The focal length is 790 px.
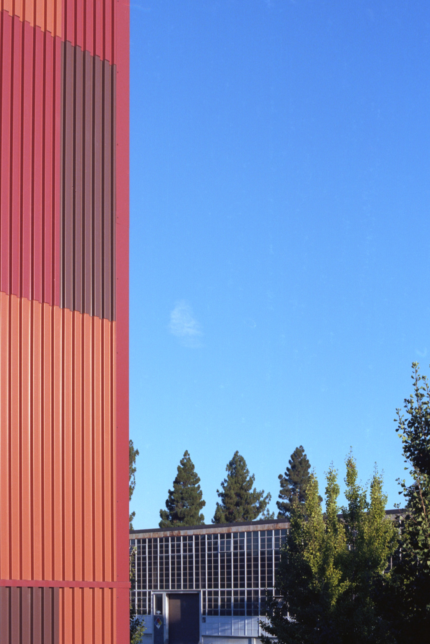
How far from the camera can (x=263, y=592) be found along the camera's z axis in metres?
47.7

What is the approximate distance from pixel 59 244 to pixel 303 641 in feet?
65.0

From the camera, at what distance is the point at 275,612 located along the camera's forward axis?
103 feet

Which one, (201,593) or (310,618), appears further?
(201,593)

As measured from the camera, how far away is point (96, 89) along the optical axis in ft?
52.8

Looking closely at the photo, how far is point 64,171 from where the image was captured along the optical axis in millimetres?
15059

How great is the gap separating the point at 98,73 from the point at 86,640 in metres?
10.9

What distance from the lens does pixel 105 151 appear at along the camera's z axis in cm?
1594

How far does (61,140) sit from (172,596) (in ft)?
147

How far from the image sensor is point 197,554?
174 ft

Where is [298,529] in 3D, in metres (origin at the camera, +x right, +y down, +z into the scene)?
(3.32, 8.26, 31.61)

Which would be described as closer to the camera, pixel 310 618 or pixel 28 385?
pixel 28 385

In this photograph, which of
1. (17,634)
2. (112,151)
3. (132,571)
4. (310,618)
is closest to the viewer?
(17,634)

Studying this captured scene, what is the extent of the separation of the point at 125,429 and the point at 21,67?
23.2 ft

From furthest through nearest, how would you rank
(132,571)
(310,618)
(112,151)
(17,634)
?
(132,571)
(310,618)
(112,151)
(17,634)

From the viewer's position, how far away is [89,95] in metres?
15.9

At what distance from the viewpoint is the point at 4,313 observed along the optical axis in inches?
540

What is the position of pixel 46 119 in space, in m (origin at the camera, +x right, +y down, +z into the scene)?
(-3.18, -3.83, 14.98)

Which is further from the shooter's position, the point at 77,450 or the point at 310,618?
the point at 310,618

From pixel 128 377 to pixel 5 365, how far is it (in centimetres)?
272

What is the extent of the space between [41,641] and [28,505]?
7.35 feet

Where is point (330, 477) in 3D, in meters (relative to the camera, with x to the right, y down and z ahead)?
(4.60, 6.20, 31.55)

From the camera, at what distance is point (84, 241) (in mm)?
15174
